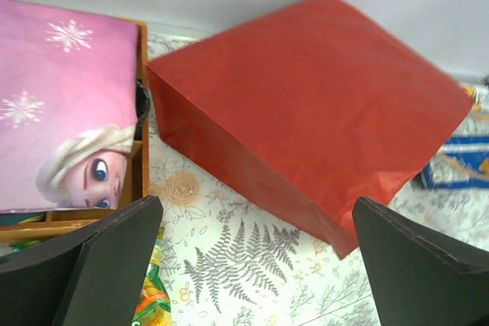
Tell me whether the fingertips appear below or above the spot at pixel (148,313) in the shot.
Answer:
In the shot, the fingertips are above the spot at pixel (148,313).
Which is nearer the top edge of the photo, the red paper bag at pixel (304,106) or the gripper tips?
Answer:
The red paper bag at pixel (304,106) is nearer the top of the photo than the gripper tips.
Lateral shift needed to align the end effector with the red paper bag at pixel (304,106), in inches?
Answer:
1.7 inches right or so.
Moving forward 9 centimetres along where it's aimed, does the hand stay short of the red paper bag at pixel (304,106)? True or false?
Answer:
True.
